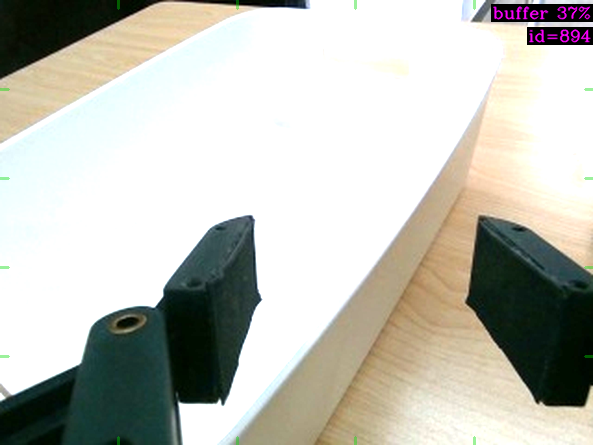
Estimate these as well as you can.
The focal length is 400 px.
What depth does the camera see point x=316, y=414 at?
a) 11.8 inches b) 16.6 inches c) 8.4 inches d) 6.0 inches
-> d
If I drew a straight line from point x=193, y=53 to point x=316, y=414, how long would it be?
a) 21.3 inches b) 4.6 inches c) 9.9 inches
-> c
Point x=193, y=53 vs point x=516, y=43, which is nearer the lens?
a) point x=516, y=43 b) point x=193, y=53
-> b
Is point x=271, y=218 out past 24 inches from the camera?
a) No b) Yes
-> a
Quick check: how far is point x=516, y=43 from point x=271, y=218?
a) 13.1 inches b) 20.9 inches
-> a
